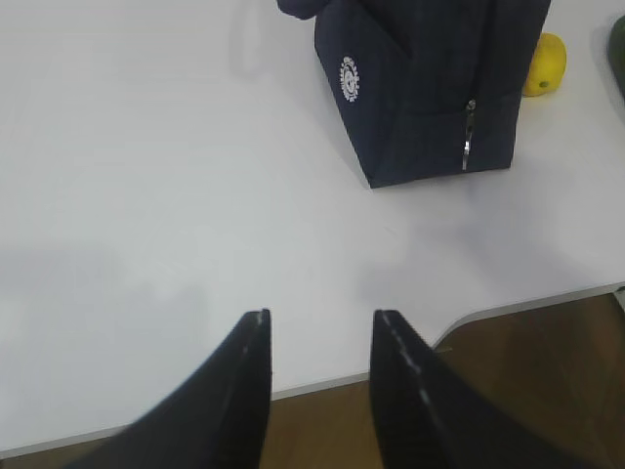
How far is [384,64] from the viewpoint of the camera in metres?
0.346

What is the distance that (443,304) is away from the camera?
36.3 centimetres

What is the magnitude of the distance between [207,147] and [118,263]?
0.442 ft

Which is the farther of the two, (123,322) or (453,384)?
(123,322)

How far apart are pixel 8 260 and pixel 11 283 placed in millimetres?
22

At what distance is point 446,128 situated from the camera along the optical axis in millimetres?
356

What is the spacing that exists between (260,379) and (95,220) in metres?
0.355

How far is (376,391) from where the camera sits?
10.9cm

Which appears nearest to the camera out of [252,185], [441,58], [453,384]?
[453,384]

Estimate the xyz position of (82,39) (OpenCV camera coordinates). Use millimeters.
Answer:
(-256, -199, 540)

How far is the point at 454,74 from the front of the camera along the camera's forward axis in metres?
0.321

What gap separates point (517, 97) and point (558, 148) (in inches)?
4.48

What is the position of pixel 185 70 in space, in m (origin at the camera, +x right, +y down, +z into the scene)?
(-0.135, -0.156, 0.510)

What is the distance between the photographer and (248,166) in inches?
17.32

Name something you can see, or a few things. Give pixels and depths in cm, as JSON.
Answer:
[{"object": "lunch bag", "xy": [430, 88], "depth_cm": 32.6}, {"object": "lemon", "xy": [546, 65], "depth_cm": 45.2}]

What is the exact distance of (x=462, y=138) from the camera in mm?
368

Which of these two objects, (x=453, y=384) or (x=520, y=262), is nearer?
(x=453, y=384)

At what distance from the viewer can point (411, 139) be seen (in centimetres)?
36.3
